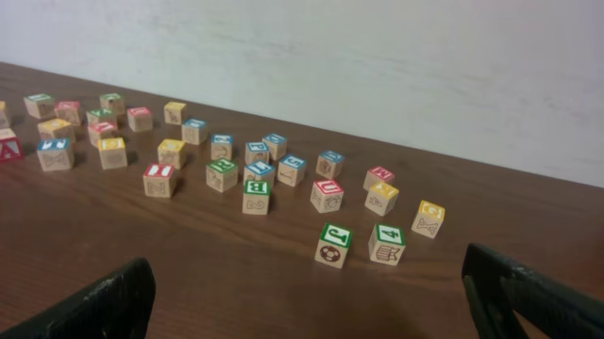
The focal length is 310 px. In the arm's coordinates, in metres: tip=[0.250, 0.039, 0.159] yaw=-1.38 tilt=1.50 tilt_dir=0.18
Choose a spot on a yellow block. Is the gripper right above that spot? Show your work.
Yellow block: pixel (432, 210)
Spot straight below the gripper: below the picture
Gap right in the picture ≈ 0.185 m
Gap up in the picture ≈ 0.242 m
Picture right, in the arm's axes = (cos(yaw), sin(yaw)) = (cos(-1.38), sin(-1.38)) = (0.190, -0.982)
Picture up, in the arm's axes = (-sin(yaw), cos(yaw)) = (0.982, 0.190)
Move = gap right × picture right + gap up × picture up = 0.185 × (0.190, -0.982) + 0.242 × (0.982, 0.190) = (0.273, -0.136) m
Target = tip + move = (0.250, 0.039) + (0.273, -0.136) = (0.523, -0.097) m
Length of the move = √(0.273² + (-0.136)²) = 0.305 m
Lined up (within 0.02 m)? 0.305 ≥ 0.02, so no
